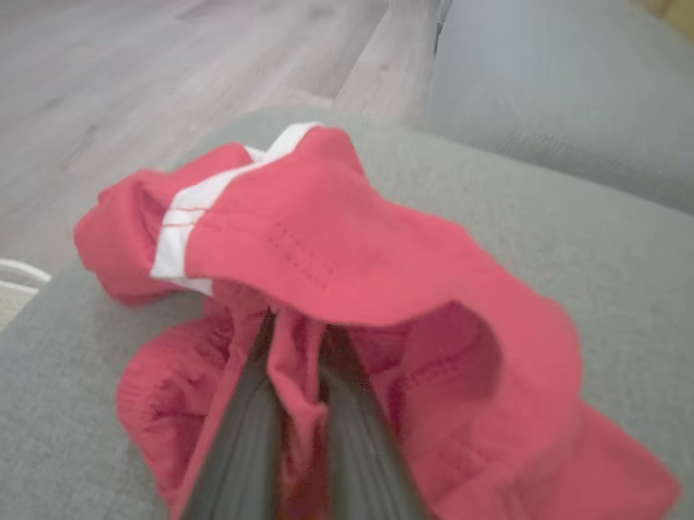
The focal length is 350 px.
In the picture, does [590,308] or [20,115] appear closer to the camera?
[590,308]

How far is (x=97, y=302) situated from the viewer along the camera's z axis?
0.500ft

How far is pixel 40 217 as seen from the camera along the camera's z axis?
0.592 meters

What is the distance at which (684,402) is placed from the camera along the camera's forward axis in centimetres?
16.4

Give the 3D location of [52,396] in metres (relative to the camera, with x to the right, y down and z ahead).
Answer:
(-0.116, 0.054, 0.122)

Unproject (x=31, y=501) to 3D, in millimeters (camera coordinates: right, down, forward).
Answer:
(-105, 82, 98)

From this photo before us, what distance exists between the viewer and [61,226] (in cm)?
59.1

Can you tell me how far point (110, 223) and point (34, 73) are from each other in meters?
1.209

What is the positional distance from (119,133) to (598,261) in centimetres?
94.5

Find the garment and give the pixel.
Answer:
(344, 238)

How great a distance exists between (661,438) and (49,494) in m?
0.233

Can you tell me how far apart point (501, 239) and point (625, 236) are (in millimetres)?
94

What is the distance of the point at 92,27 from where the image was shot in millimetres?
1118

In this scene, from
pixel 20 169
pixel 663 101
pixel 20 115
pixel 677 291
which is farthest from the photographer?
pixel 20 115

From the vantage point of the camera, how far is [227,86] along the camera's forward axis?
40.15 inches

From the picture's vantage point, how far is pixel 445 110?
2.068 ft

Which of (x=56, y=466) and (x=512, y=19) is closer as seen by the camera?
(x=56, y=466)

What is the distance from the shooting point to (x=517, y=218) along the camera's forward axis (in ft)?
0.775
